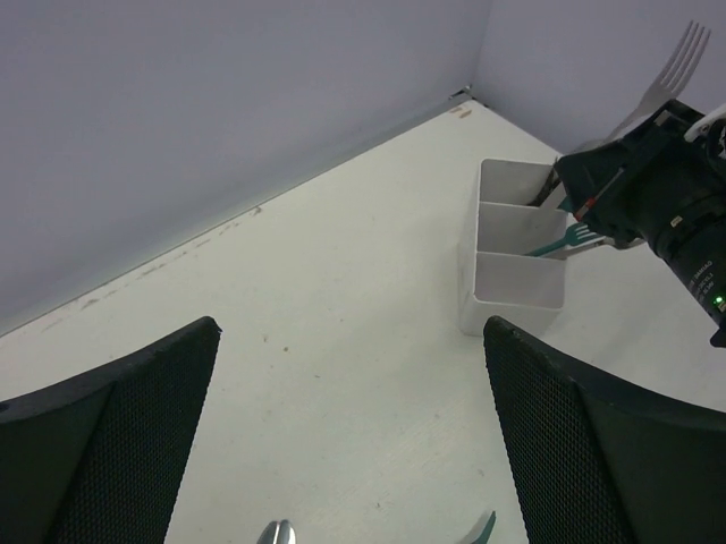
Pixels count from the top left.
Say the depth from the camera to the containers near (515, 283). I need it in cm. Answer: 49.0 centimetres
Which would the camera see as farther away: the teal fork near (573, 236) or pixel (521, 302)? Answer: pixel (521, 302)
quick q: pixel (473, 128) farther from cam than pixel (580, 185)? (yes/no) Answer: yes
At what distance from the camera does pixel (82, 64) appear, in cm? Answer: 39.8 centimetres
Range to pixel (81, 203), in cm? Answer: 48.3 centimetres
